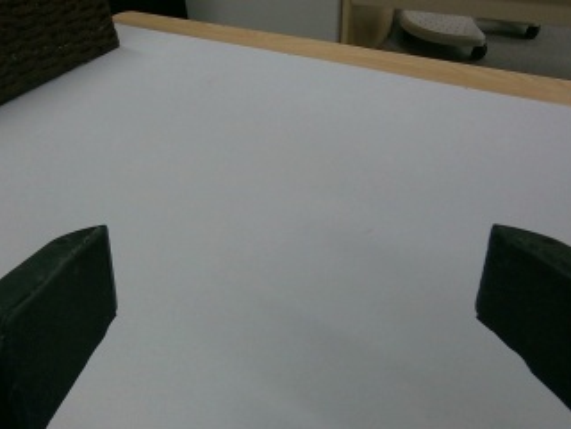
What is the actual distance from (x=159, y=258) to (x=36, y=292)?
19.8 centimetres

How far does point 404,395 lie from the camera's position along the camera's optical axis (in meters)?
0.191

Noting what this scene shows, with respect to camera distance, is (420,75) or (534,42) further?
(534,42)

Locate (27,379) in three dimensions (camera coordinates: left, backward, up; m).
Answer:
(0.041, -0.059, -0.026)

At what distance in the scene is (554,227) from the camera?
0.263 meters

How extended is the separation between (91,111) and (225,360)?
0.316 m

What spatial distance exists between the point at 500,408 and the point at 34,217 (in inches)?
12.69

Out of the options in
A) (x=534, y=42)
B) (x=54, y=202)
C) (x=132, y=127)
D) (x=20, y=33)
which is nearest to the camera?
(x=54, y=202)

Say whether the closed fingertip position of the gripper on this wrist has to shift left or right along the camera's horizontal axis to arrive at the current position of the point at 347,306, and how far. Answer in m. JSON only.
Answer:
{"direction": "right", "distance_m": 0.034}

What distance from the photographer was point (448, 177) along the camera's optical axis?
0.300 metres

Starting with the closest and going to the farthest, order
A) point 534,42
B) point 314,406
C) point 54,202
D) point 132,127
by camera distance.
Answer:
point 314,406
point 54,202
point 132,127
point 534,42

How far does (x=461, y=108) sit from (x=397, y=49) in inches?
63.83

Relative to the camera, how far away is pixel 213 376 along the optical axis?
199mm

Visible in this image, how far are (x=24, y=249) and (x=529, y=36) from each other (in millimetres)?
2167

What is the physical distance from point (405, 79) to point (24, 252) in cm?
38.0

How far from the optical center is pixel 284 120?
365 millimetres

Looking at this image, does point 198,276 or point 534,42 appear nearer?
point 198,276

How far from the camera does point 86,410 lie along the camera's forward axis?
18.7cm

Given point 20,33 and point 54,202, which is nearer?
point 54,202

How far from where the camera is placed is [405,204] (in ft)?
0.926

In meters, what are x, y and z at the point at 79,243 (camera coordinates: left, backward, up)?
(0.042, -0.077, -0.006)

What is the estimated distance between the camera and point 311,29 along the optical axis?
150.3 centimetres

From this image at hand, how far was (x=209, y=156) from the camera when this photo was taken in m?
0.331

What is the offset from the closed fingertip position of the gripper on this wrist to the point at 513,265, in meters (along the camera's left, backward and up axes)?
(-0.047, 0.027, -0.002)

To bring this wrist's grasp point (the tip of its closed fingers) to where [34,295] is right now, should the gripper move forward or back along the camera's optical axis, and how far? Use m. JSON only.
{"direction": "back", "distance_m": 0.052}

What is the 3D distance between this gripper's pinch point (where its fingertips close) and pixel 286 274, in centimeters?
13.4

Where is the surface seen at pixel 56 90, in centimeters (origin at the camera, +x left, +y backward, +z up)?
(26.7, -43.1, 14.5)
